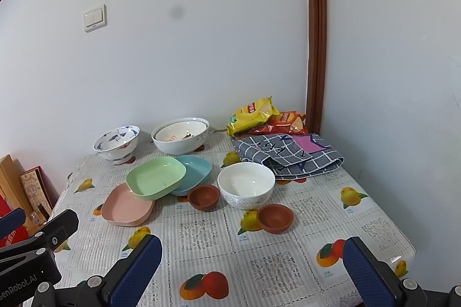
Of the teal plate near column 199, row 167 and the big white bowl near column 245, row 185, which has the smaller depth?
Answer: the big white bowl
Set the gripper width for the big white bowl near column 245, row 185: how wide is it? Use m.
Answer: about 0.118 meters
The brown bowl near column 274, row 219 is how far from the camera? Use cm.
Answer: about 41.6 centimeters
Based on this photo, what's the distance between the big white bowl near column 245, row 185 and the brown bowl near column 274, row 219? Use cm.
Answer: about 11.7 centimeters
